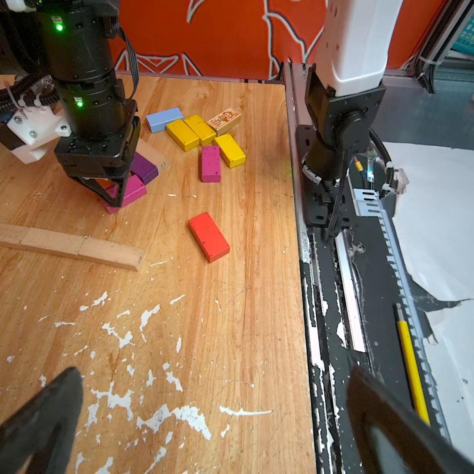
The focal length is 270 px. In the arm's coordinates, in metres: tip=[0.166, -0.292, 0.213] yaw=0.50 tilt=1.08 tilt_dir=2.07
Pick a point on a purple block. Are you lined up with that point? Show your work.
Purple block: pixel (211, 152)
Where the gripper would land, going straight down: (215, 408)
Gap right in the image ~ -0.006 m
Gap up in the image ~ 0.321 m
Image right, in the arm's axes = (cos(yaw), sin(yaw)) = (cos(0.50), sin(0.50)) = (0.878, 0.479)
Image up, in the arm's axes = (-sin(yaw), cos(yaw)) = (-0.479, 0.878)
Move = gap right * image right + gap up * image up = -0.006 * (0.878, 0.479) + 0.321 * (-0.479, 0.878) = (-0.159, 0.279) m
New position = tip + move = (0.166, -0.292) + (-0.159, 0.279) = (0.007, -0.013) m
Distance to move = sqrt((-0.159)**2 + 0.279**2) = 0.321 m
Lined up (within 0.02 m)? 0.321 >= 0.02, so no
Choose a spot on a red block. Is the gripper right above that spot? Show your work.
Red block: pixel (208, 236)
Where the gripper would land, going straight down: (215, 408)
Gap right in the image ~ -0.008 m
Gap up in the image ~ 0.177 m
Image right, in the arm's axes = (cos(yaw), sin(yaw)) = (cos(0.50), sin(0.50)) = (0.878, 0.479)
Image up, in the arm's axes = (-sin(yaw), cos(yaw)) = (-0.479, 0.878)
Move = gap right * image right + gap up * image up = -0.008 * (0.878, 0.479) + 0.177 * (-0.479, 0.878) = (-0.092, 0.152) m
New position = tip + move = (0.166, -0.292) + (-0.092, 0.152) = (0.074, -0.140) m
Distance to move = sqrt((-0.092)**2 + 0.152**2) = 0.178 m
Lined up (within 0.02 m)? 0.178 >= 0.02, so no
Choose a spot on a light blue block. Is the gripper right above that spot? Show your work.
Light blue block: pixel (158, 119)
Where the gripper would land, going straight down: (215, 408)
Gap right in the image ~ -0.097 m
Gap up in the image ~ 0.397 m
Image right, in the arm's axes = (cos(yaw), sin(yaw)) = (cos(0.50), sin(0.50)) = (0.878, 0.479)
Image up, in the arm's axes = (-sin(yaw), cos(yaw)) = (-0.479, 0.878)
Move = gap right * image right + gap up * image up = -0.097 * (0.878, 0.479) + 0.397 * (-0.479, 0.878) = (-0.275, 0.302) m
New position = tip + move = (0.166, -0.292) + (-0.275, 0.302) = (-0.109, 0.010) m
Distance to move = sqrt((-0.275)**2 + 0.302**2) = 0.408 m
Lined up (within 0.02 m)? 0.408 >= 0.02, so no
